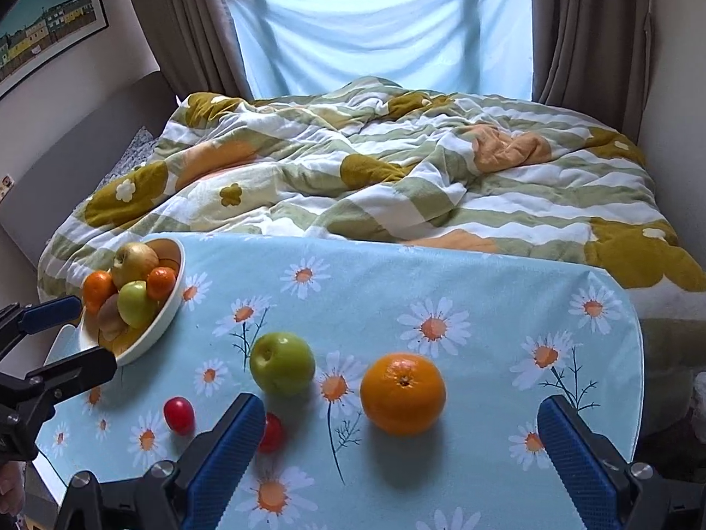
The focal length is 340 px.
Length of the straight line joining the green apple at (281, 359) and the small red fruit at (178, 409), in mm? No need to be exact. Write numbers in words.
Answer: one hundred nineteen millimetres
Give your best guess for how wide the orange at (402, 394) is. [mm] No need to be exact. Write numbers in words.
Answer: fifty-seven millimetres
